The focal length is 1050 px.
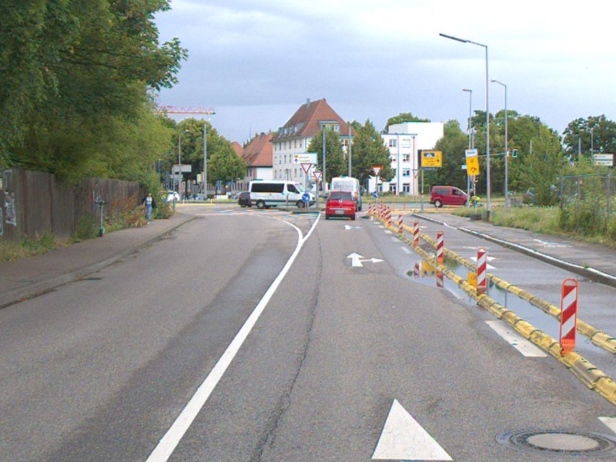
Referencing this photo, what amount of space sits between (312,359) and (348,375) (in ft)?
2.80

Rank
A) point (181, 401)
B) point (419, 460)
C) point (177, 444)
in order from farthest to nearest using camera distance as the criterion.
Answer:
point (181, 401) > point (177, 444) > point (419, 460)

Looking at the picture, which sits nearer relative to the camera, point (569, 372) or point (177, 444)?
point (177, 444)

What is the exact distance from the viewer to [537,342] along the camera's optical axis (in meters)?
10.6

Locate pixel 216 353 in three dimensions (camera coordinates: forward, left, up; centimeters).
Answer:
(977, 84, -108)

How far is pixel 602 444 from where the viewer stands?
6.28m

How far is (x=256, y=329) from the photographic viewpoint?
11.3m

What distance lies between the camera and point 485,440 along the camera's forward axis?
6.30 meters

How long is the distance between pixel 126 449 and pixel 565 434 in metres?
2.66

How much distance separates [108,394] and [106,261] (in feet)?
50.8

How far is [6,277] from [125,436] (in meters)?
11.4

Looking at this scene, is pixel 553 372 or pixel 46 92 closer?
pixel 553 372

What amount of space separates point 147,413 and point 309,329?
426 cm

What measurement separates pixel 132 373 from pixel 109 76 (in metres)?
16.3

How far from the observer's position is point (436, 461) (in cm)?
582

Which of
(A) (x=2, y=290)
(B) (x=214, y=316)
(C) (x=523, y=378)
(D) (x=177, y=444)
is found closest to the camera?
(D) (x=177, y=444)

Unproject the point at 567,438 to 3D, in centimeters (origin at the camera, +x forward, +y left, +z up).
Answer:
(638, -158, -121)

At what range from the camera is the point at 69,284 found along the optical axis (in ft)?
56.7

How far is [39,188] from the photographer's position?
29466mm

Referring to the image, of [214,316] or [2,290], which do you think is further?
[2,290]

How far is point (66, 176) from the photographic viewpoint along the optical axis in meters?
32.3

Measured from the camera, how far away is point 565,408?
7309mm

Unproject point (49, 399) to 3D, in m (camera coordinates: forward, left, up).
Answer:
(7.70, 1.87, -1.16)
